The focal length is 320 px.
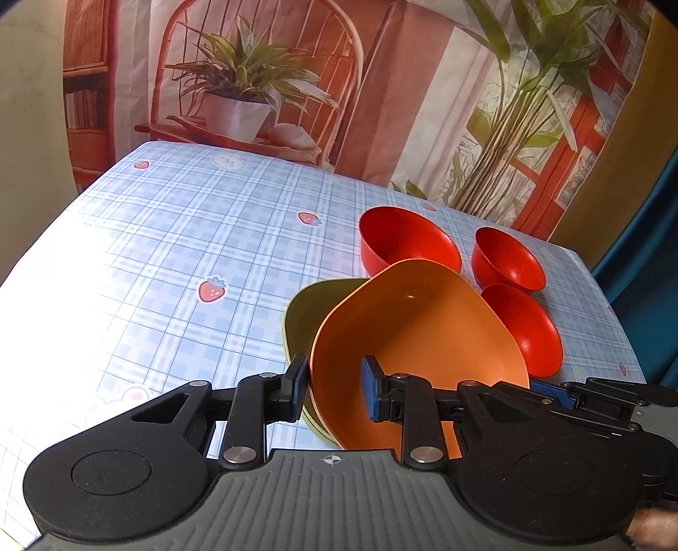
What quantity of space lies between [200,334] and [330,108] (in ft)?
1.524

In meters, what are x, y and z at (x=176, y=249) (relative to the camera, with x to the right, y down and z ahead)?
(-0.161, -0.036, 0.296)

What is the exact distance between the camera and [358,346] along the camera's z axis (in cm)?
18.7

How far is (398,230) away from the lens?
36.7 cm

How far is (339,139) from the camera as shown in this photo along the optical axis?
0.563 meters

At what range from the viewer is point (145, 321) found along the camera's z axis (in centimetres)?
23.5

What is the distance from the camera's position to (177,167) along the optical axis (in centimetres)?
40.2

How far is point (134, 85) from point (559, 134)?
2.941ft

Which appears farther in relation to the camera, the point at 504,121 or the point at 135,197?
the point at 504,121

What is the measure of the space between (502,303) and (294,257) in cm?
23.8

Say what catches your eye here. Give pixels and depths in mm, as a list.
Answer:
- green plate (312, 316): 252 mm
- orange plate (420, 335): 204 mm
- table (170, 237): 304 mm

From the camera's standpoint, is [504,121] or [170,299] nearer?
[170,299]

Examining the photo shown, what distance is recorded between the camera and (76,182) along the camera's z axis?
67.6 centimetres

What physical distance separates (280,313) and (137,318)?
0.130 metres

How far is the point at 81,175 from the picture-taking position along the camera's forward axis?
658 millimetres

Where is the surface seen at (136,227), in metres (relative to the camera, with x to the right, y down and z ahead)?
(-0.220, -0.064, 0.301)

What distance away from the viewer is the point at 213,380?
8.69 inches

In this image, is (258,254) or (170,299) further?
(258,254)
